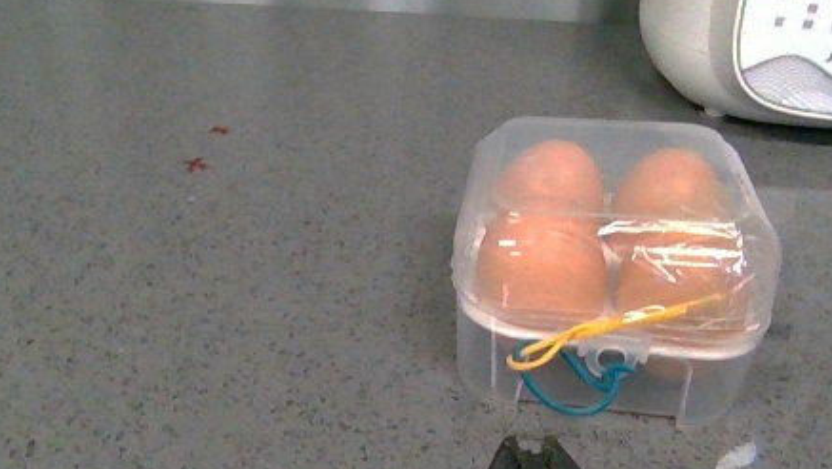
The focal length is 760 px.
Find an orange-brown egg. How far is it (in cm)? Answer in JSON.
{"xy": [541, 269], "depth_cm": 22.5}
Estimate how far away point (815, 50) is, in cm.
41.0
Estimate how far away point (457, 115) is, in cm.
46.2
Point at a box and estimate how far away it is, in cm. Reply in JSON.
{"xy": [617, 235], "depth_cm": 23.7}
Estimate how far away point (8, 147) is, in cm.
39.6
